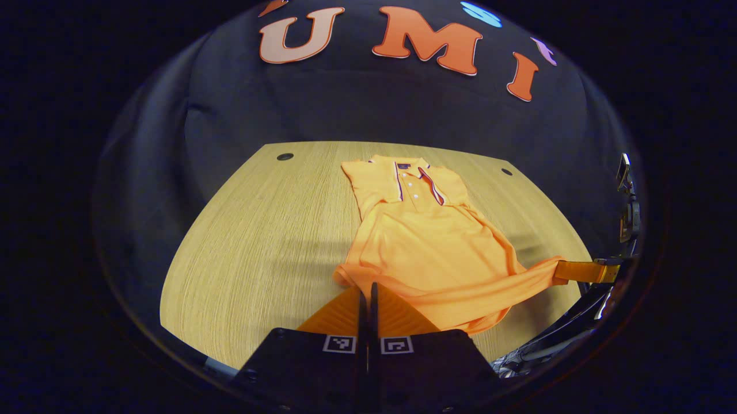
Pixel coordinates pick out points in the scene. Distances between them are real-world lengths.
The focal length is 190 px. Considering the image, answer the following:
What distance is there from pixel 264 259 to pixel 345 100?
22.83 inches

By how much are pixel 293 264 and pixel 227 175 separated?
63.6cm

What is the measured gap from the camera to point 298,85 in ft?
1.48

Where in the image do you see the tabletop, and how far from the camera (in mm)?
(259, 241), 279 mm

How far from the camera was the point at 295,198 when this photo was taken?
375 millimetres

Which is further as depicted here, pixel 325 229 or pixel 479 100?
pixel 479 100

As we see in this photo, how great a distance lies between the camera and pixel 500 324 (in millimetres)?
176

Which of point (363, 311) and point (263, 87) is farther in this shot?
point (263, 87)

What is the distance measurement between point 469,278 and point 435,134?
600 millimetres

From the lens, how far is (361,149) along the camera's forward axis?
1.949 ft

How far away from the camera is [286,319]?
18.4 cm

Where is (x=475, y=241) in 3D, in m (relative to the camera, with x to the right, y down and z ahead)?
(0.199, 0.064, 0.296)

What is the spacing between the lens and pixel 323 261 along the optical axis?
263 mm

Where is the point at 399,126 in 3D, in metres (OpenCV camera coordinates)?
(0.114, -0.348, 0.599)

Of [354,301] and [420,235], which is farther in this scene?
[420,235]

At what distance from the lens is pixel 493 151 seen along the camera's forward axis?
25.63 inches

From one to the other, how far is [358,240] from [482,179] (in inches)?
18.67

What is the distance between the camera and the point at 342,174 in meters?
0.46
